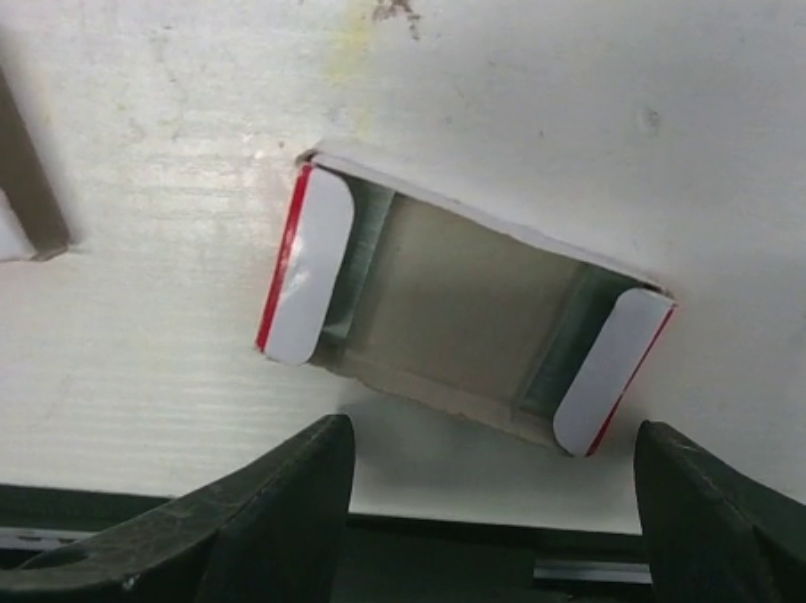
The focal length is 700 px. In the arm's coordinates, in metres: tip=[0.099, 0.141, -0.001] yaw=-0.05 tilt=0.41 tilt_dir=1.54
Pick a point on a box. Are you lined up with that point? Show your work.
Box: pixel (461, 312)
Going straight down, the gripper lands at: (493, 432)
Error right in the image ≈ -0.006 m
Error up in the image ≈ 0.029 m
Image right, in the arm's axes = (cos(yaw), sin(yaw)) = (cos(-0.05), sin(-0.05)) = (0.999, -0.050)
Image up, in the arm's axes = (-sin(yaw), cos(yaw)) = (0.050, 0.999)
Move = error right · image right + error up · image up = -0.006 · (0.999, -0.050) + 0.029 · (0.050, 0.999) = (-0.005, 0.029) m
Target = tip + move = (0.099, 0.141) + (-0.005, 0.029) = (0.094, 0.170) m
Length of the move = √((-0.005)² + 0.029²) = 0.029 m
Lined up (within 0.02 m)? 0.029 ≥ 0.02, so no
